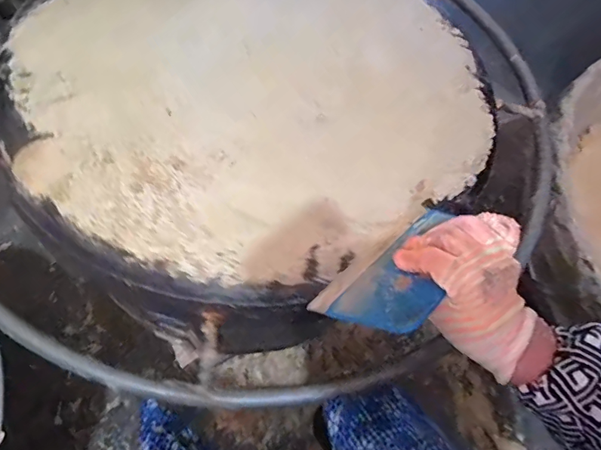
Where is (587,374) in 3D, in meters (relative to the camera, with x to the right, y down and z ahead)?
(0.203, 0.106, 0.338)

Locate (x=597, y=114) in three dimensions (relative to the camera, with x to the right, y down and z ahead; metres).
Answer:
(0.564, -0.215, 0.885)

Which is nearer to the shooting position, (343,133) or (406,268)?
(406,268)

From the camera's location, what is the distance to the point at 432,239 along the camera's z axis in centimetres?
38.2

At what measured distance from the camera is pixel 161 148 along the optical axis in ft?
1.54

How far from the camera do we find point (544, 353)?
1.191 ft

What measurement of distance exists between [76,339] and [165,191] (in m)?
0.62

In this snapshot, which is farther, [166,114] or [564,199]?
[564,199]

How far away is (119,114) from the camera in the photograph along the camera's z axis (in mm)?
481

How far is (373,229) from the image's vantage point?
0.47 meters

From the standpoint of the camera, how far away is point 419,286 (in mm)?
378

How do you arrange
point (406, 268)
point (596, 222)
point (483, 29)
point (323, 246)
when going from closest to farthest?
point (406, 268) < point (323, 246) < point (483, 29) < point (596, 222)

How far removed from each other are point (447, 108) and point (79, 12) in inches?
20.09

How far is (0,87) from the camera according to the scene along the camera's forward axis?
474mm

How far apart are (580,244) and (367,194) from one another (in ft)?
1.02

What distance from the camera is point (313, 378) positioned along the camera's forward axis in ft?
3.01

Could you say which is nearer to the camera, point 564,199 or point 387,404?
point 387,404

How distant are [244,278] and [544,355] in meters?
0.26

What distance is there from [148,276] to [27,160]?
194mm

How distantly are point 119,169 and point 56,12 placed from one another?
0.29 meters

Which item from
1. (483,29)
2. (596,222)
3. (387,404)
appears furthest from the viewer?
(596,222)

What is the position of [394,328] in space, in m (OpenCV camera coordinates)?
(0.073, 0.082, 0.357)

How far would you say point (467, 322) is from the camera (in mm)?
362
